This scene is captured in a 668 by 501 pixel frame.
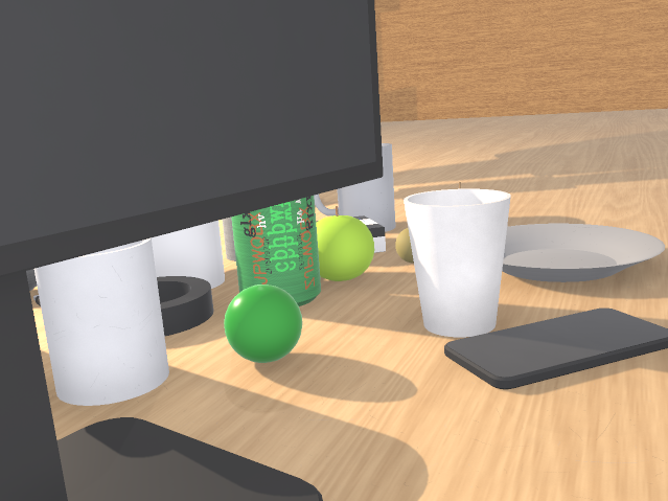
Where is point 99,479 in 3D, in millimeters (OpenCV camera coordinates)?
(-116, 114, 329)

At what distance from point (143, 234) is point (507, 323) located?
327 mm

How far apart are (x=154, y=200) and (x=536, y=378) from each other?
0.862ft

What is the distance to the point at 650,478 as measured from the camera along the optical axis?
31.6 centimetres

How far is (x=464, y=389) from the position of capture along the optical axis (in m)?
0.420

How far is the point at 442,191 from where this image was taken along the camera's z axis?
0.546 metres

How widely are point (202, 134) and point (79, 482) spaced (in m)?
0.182

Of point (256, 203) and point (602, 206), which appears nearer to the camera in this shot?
point (256, 203)

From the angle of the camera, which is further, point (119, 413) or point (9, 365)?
point (119, 413)

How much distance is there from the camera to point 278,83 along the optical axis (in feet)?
1.189

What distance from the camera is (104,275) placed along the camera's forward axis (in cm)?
41.8

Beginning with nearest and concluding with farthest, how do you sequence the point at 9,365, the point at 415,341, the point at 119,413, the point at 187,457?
the point at 9,365
the point at 187,457
the point at 119,413
the point at 415,341

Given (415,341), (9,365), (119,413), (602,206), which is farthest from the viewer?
(602,206)

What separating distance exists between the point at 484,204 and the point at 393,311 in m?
0.146

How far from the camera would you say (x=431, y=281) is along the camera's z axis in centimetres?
50.2

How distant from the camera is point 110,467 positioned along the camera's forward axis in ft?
1.113

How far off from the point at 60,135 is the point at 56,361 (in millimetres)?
222

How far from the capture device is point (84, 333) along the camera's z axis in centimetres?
42.2

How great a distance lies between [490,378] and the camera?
0.419m

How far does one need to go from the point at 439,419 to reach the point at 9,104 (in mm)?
274

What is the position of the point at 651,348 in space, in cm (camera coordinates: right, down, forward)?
(21.7, 6.7, 45.3)

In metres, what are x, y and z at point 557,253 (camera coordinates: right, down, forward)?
(0.240, 0.003, 0.712)
